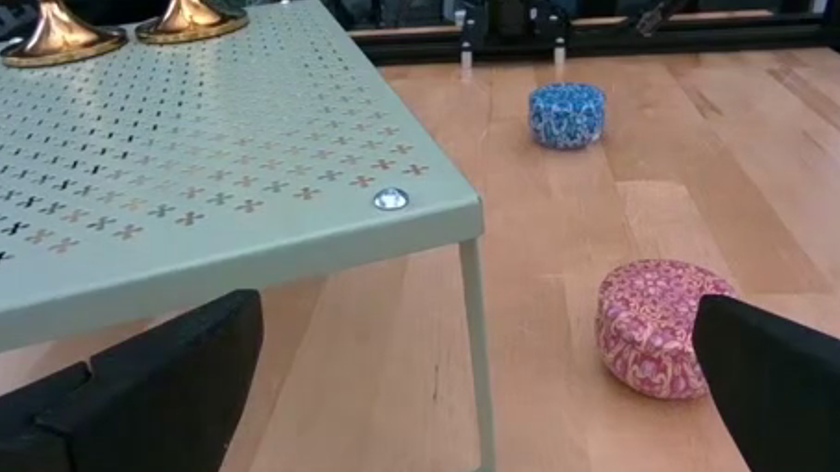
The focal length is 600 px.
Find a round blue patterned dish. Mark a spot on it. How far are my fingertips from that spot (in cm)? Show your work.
Where the fingertips would meet: pixel (475, 318), depth ≈ 11.0 cm
Round blue patterned dish: pixel (565, 102), depth ≈ 48.7 cm
Ahead = object depth − fingertip depth = 48.7 − 11.0 = 37.7 cm
Right of the fingertips ≈ 10.8 cm
Down from the fingertips ≈ -10.9 cm
Distance = √(ahead² + right² + down²) = √(37.7² + 10.8² + (-10.9)²) = 40.7 cm
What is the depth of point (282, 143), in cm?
20.5
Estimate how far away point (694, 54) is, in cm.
71.3
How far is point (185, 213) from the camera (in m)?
0.167
